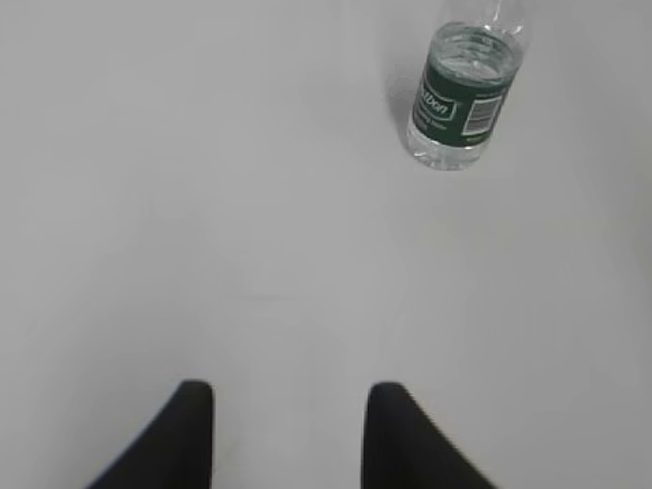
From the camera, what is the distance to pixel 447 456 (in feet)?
0.307

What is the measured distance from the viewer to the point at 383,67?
0.555m

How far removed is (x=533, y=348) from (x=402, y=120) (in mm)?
204

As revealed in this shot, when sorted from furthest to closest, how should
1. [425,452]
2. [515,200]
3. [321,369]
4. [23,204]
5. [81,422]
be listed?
[515,200], [23,204], [321,369], [81,422], [425,452]

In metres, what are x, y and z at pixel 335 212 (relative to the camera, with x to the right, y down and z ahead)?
(0.006, -0.022, 0.450)

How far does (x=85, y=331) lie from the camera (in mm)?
375

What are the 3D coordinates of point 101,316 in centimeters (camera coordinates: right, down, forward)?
(-13.0, 4.2, 38.3)

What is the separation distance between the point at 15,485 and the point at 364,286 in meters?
0.217

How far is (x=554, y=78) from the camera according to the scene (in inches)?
22.15

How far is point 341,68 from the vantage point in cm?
55.1

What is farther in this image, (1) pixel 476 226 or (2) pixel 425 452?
(1) pixel 476 226

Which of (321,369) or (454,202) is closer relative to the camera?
(321,369)

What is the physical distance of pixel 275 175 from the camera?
0.467m

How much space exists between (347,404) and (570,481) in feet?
0.378

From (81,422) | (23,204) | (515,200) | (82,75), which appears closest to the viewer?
(81,422)

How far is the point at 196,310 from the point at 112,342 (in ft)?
0.164

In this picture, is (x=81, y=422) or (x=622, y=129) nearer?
(x=81, y=422)

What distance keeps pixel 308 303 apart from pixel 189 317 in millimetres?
71

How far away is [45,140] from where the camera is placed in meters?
0.469

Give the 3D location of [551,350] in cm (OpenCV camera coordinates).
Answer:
(12.8, 6.0, 39.6)

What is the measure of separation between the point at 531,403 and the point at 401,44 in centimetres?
33.1

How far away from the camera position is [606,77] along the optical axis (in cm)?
56.8

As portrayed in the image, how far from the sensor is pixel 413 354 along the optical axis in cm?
38.6
